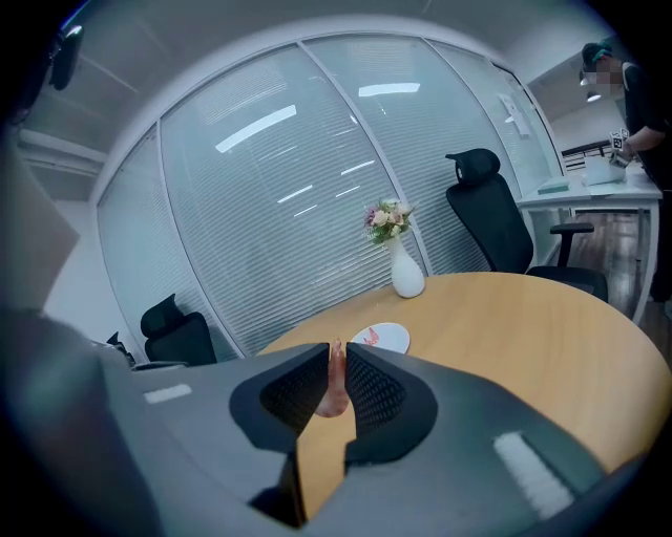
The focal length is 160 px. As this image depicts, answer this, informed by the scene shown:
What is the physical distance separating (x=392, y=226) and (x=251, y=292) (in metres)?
0.690

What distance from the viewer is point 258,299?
72.4 centimetres

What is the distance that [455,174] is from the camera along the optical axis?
2.196 feet

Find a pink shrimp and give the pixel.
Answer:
(334, 393)

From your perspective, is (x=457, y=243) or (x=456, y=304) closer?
(x=456, y=304)

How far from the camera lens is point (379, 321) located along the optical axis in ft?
1.448

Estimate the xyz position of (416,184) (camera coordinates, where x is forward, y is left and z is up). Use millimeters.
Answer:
(672, -380, 402)

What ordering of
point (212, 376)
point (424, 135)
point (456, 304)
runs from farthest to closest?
point (424, 135)
point (456, 304)
point (212, 376)

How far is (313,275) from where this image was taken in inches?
28.24

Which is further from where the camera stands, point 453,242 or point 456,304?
point 453,242

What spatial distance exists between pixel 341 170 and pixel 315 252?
39.4 centimetres

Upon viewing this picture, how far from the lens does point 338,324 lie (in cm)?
53.0

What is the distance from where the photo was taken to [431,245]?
72.1 centimetres

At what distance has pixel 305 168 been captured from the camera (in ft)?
2.120

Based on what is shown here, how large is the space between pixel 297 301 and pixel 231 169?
0.738 meters

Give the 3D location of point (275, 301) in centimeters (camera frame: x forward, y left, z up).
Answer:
(72.8, 30.2, -16.9)

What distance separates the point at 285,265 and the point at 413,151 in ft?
2.776

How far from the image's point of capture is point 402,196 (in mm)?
674
